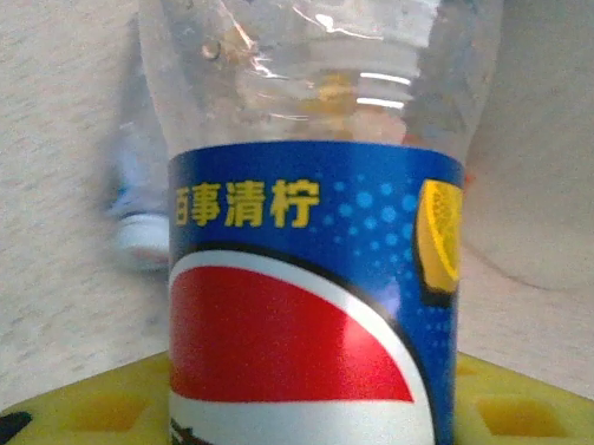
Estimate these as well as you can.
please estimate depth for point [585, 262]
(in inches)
12.7 in.

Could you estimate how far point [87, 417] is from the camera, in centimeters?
7.0 cm.

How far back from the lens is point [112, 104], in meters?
0.313 m.

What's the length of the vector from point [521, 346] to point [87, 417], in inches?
13.4 in.

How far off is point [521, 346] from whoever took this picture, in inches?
13.4 in.

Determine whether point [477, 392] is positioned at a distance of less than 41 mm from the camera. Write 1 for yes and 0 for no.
0

